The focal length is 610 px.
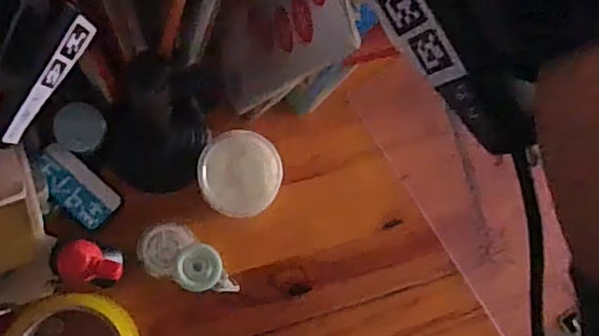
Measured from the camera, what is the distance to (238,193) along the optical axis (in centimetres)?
48.0

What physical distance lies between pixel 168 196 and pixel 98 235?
6.7cm

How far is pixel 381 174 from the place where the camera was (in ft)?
1.814

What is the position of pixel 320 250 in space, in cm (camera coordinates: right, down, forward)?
(1.8, 7.4, 54.1)

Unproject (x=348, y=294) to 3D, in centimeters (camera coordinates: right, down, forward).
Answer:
(4.4, 11.4, 54.4)

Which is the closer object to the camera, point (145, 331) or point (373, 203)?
point (145, 331)

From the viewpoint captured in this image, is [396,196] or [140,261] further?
[396,196]

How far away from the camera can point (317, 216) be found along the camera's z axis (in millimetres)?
549

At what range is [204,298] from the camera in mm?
510

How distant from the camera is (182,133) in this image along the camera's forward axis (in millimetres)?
512

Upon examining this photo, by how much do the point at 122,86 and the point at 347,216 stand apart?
223 mm

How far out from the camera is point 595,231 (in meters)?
0.164

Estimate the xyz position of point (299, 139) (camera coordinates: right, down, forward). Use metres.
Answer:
(0.000, -0.025, 0.558)

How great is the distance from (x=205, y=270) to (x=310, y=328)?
0.365 ft

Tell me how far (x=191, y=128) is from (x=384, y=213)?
0.186 metres

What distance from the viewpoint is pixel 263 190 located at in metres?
0.486

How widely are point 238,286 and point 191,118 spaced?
147mm

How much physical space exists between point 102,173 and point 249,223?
13.2cm

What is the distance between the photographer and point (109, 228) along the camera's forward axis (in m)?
0.508

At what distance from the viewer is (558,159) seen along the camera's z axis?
0.534 feet
